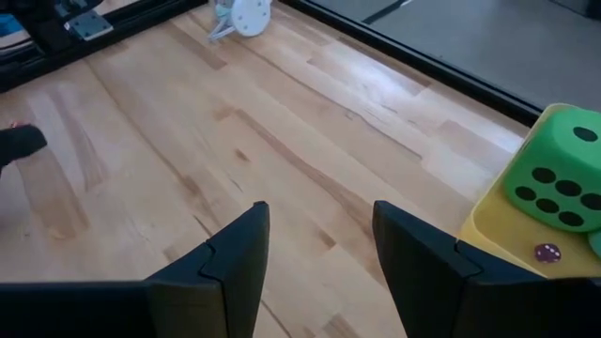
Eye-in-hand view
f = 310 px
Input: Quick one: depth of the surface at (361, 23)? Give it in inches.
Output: approximately 19.2 inches
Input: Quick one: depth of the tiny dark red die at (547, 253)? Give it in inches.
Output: approximately 10.4 inches
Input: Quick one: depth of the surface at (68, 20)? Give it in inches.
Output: approximately 19.3 inches
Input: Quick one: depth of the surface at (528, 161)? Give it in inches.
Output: approximately 10.4 inches
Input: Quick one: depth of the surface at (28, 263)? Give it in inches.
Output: approximately 11.8 inches
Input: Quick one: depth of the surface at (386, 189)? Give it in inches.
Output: approximately 12.9 inches
